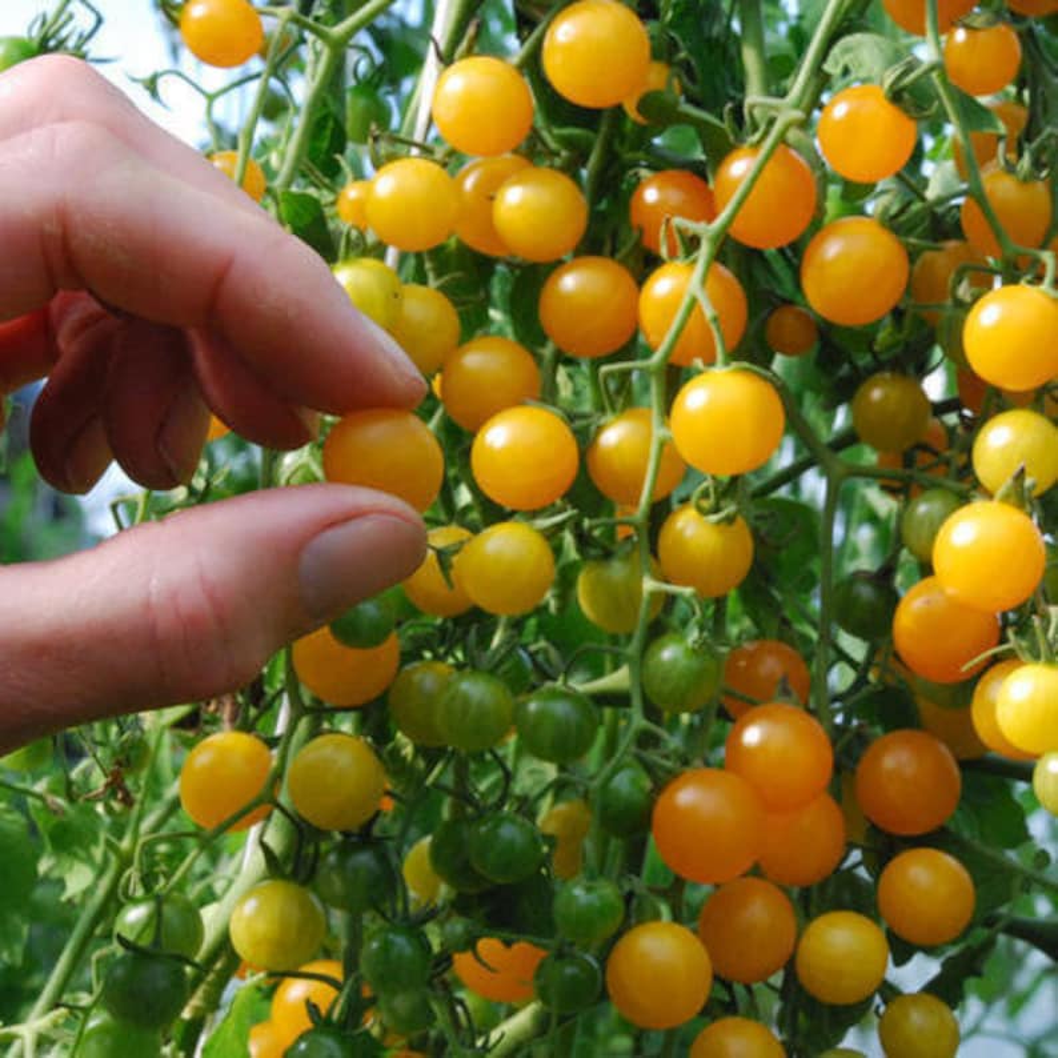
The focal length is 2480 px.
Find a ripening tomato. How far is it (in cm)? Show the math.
Location: (385, 455)
Opposite edges: (327, 436), (443, 473)
Apparent size = sqrt((443 - 327)**2 + (473 - 436)**2) = 122 px
True size ~ 1.5 cm
Depth = focal length * true size / apparent size = 2480 * 1.5 / 122 = 30.5 cm
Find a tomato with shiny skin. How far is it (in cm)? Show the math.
Location: (728, 421)
Opposite edges: (672, 429), (785, 413)
Apparent size = sqrt((785 - 672)**2 + (429 - 413)**2) = 114 px
True size ~ 1.4 cm
Depth = focal length * true size / apparent size = 2480 * 1.4 / 114 = 30.5 cm
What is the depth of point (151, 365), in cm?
35.3
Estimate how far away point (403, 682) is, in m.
0.33
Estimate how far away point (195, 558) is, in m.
0.28
